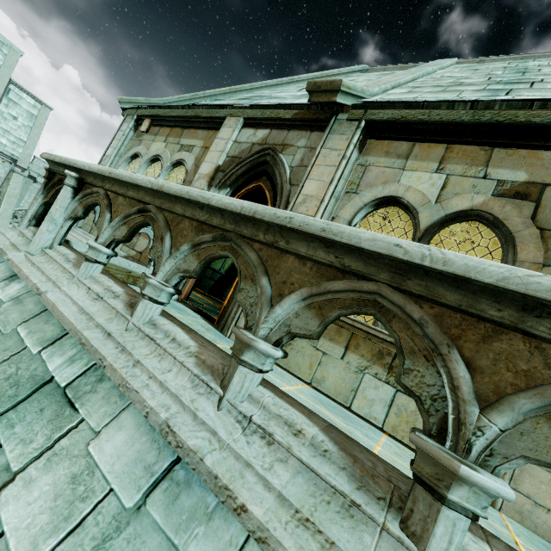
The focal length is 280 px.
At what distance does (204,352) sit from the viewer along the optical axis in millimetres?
1716

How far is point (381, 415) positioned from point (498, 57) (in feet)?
35.3

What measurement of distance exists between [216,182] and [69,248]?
298 cm

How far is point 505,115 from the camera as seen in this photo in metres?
3.37

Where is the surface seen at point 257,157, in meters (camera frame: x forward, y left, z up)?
(5.24, 0.34, 2.25)

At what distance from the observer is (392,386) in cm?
320

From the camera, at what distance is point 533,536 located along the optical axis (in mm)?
2199

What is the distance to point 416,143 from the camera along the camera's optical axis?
3.98 meters

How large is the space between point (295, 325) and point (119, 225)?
202 cm

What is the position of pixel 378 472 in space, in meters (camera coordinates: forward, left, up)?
(1.18, -0.44, -0.84)

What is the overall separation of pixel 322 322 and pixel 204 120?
6617 millimetres

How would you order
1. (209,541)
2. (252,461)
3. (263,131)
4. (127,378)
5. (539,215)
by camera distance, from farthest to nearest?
(263,131), (539,215), (127,378), (252,461), (209,541)

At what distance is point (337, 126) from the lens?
178 inches

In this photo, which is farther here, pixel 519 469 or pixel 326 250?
pixel 519 469

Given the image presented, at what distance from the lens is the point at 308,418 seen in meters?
1.42

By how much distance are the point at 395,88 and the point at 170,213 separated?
18.7 ft

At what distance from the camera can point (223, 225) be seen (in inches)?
73.7

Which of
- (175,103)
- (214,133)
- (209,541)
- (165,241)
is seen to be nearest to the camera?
(209,541)

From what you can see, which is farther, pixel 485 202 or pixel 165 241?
pixel 485 202

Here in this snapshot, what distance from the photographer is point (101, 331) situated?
1954 millimetres

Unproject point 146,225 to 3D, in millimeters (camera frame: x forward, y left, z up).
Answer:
(2422, 1131, 443)

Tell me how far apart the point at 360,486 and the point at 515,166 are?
13.1ft

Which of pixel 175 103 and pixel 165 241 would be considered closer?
pixel 165 241
